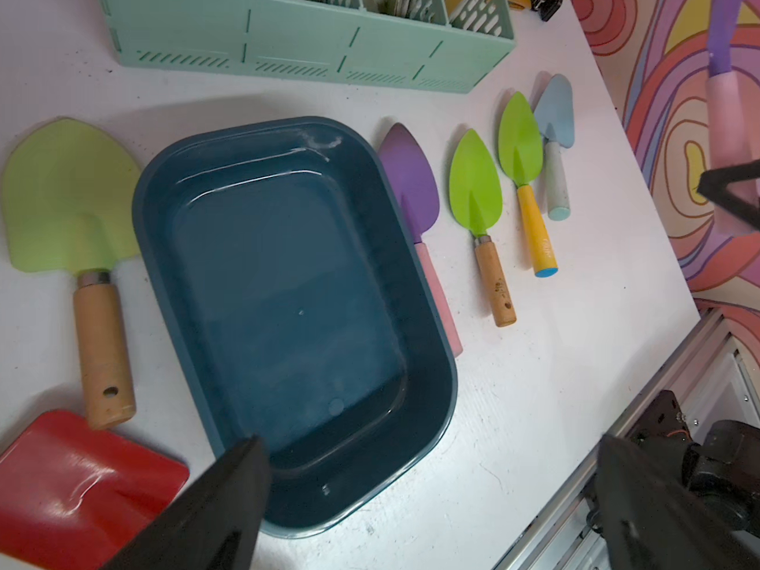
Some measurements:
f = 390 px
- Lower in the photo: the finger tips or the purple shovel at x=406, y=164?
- The finger tips are lower in the photo.
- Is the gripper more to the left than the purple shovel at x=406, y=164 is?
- Nope.
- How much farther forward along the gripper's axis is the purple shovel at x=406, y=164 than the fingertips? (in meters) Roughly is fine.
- Along where the gripper points, the separation between its tips and the purple shovel at x=406, y=164 is 0.31 m.
